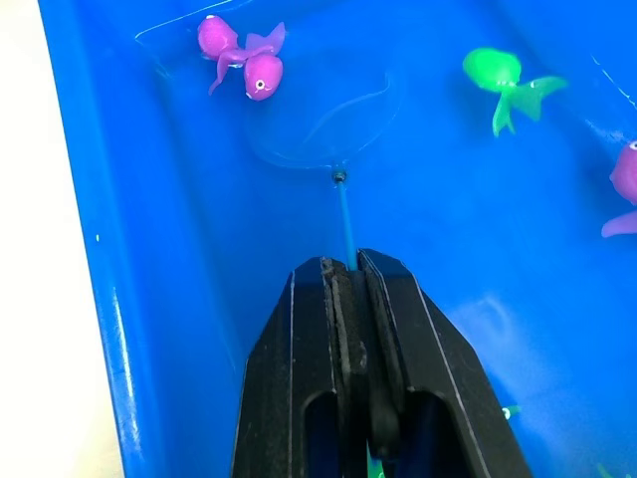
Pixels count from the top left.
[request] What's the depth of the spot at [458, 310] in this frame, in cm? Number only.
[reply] 14.8
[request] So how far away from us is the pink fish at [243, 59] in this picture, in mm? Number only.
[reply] 175
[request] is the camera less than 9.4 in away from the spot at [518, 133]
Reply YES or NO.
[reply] YES.
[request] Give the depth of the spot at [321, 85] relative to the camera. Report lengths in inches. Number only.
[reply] 7.0
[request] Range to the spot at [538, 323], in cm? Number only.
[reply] 14.3
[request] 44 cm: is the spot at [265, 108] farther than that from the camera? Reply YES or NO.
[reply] NO.
